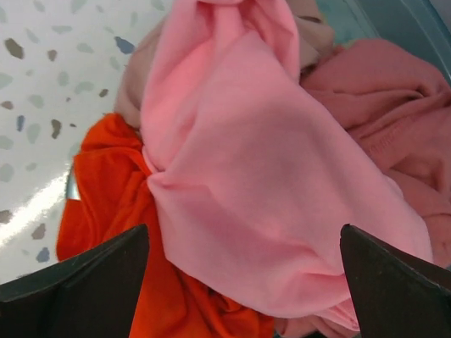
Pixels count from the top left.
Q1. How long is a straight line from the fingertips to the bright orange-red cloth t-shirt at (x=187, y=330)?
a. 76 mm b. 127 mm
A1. b. 127 mm

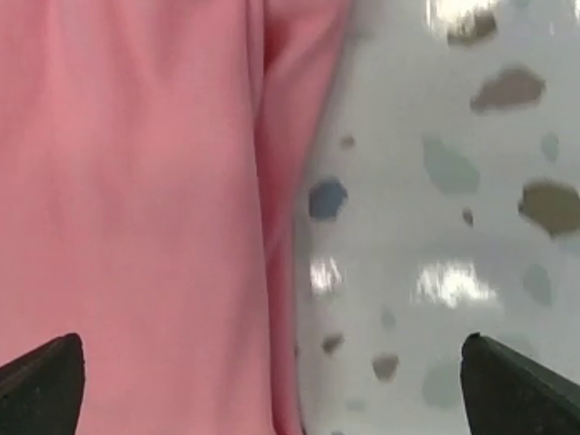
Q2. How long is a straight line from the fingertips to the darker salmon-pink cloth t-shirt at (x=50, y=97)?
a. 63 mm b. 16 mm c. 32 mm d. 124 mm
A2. d. 124 mm

